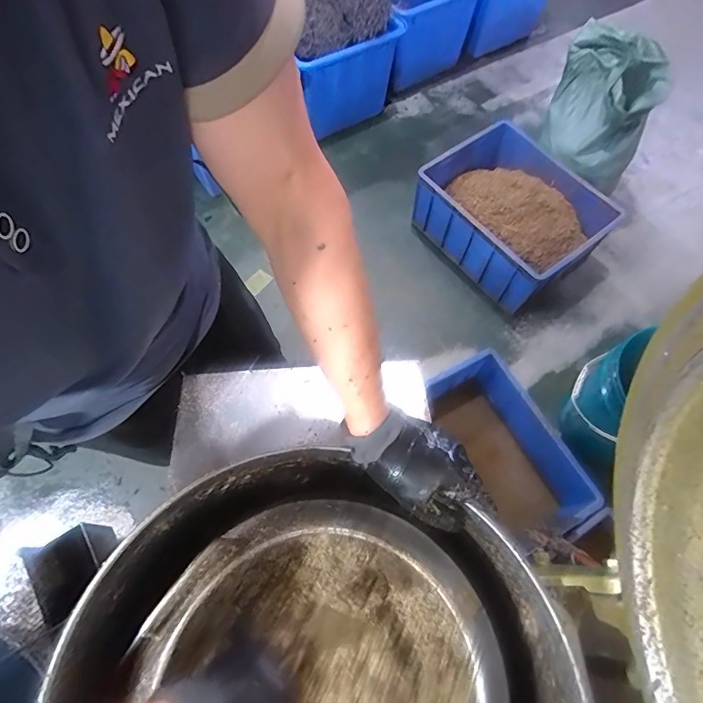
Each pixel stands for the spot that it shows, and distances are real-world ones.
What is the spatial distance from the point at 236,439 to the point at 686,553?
42.2cm

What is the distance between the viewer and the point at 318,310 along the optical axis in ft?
1.227

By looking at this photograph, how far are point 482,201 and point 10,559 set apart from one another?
65.68 inches

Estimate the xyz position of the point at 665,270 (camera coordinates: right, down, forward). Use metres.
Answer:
(1.112, -0.287, 1.581)

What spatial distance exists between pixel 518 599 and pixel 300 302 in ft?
1.326

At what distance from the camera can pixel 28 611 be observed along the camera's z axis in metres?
0.818

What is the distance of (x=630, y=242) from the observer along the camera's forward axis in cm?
167.1

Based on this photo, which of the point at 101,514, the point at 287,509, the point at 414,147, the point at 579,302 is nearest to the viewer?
the point at 287,509

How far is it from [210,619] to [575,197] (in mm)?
1543

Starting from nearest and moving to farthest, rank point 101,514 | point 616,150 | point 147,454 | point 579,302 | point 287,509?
point 287,509, point 147,454, point 101,514, point 616,150, point 579,302

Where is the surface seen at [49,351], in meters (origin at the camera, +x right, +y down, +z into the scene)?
(-0.188, 0.000, 0.277)

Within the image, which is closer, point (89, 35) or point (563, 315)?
point (89, 35)

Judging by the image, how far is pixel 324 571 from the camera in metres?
0.601

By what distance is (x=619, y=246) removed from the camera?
1663mm

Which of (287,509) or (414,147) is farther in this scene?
(414,147)

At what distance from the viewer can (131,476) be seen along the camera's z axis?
125.0cm

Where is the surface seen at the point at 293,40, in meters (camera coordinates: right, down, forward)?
(-0.032, -0.174, 0.249)

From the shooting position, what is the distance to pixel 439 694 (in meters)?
0.549

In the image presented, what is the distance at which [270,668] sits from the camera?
0.544 meters

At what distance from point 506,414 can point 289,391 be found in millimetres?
933

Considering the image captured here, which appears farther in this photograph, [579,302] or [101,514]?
[579,302]

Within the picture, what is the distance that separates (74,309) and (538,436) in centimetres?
119.1

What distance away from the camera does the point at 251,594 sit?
0.584 metres
